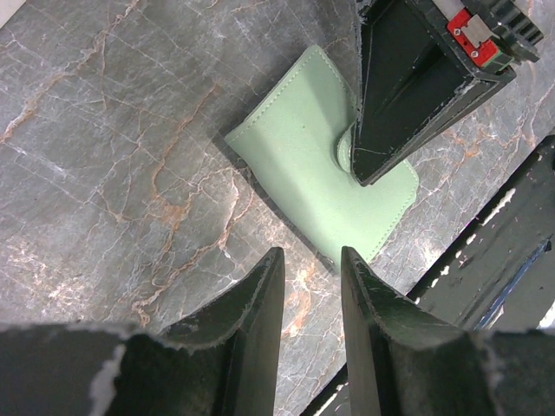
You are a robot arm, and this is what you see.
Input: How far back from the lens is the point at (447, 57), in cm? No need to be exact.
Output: Roughly 14 cm from the viewpoint.
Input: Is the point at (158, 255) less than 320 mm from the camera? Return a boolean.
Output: True
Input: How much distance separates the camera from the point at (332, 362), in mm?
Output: Looks like 223 mm.
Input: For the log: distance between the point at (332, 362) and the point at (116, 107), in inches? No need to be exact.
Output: I'd say 7 in.
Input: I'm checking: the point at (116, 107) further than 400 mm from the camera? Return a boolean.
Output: False
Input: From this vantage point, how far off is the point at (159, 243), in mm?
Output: Depth: 183 mm.
